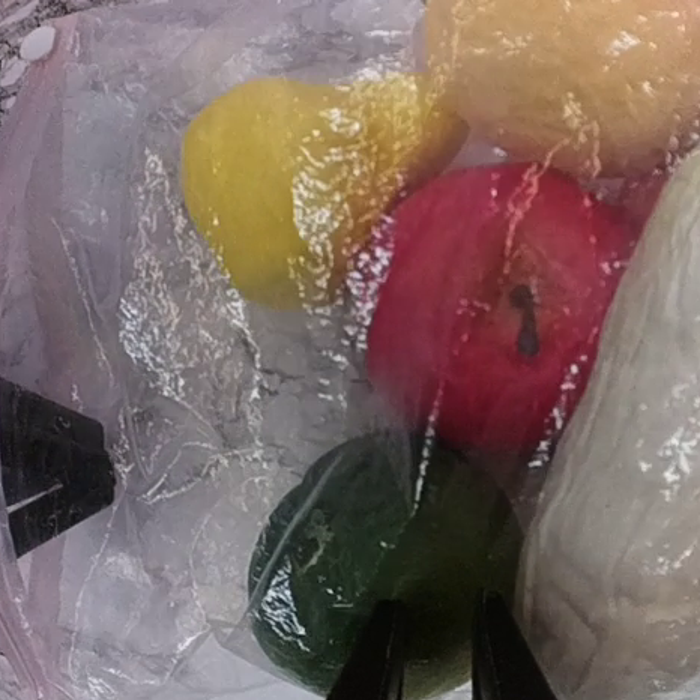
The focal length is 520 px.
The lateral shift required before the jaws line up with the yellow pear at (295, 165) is 3.4 cm left.
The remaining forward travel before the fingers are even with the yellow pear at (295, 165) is 6.5 cm.
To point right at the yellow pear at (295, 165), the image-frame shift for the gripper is up.
